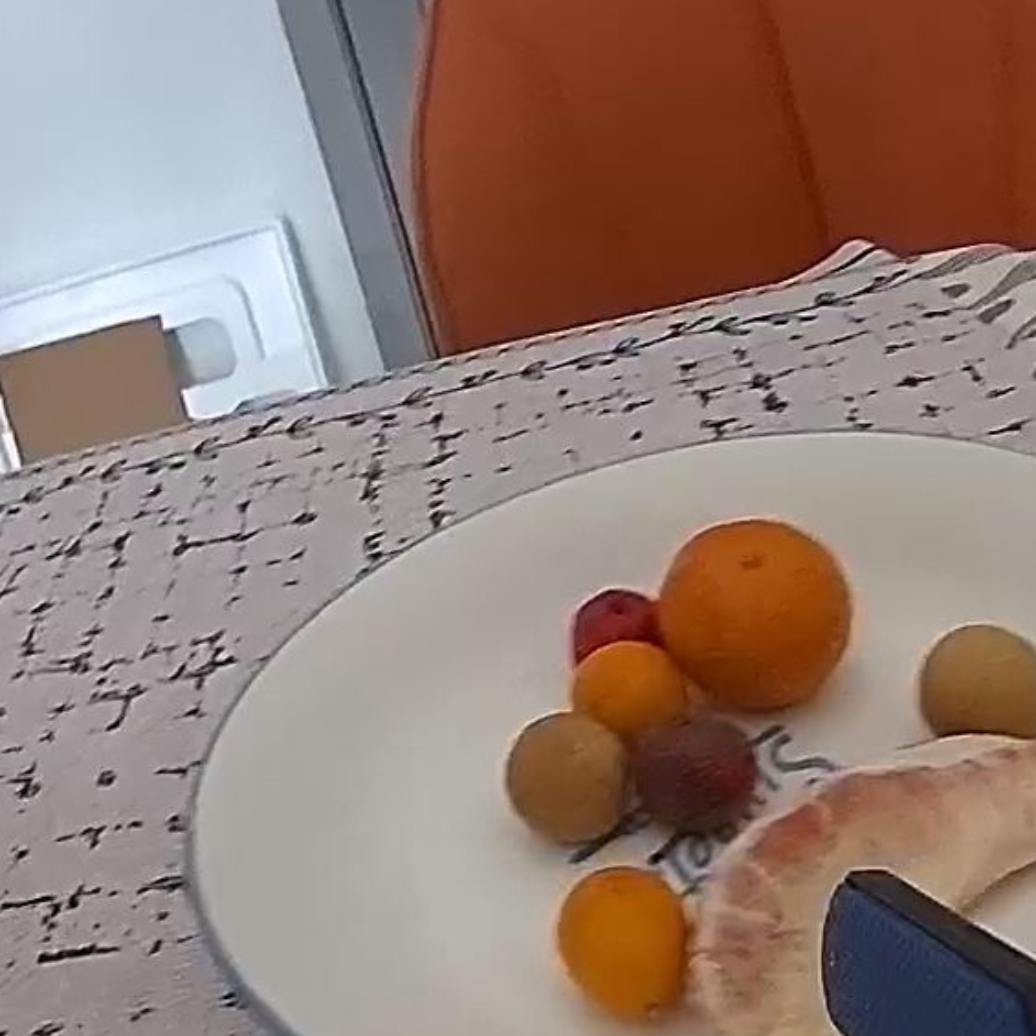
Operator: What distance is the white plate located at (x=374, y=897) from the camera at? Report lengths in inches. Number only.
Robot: 10.1
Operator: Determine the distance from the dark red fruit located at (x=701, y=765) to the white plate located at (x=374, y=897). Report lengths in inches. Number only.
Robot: 2.6
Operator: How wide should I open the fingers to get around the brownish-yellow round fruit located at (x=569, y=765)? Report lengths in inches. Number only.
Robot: 0.9
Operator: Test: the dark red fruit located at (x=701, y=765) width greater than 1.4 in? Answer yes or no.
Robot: No
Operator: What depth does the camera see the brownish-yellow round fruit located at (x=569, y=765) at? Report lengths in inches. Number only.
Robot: 10.1
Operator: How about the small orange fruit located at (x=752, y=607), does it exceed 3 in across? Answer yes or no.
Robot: No
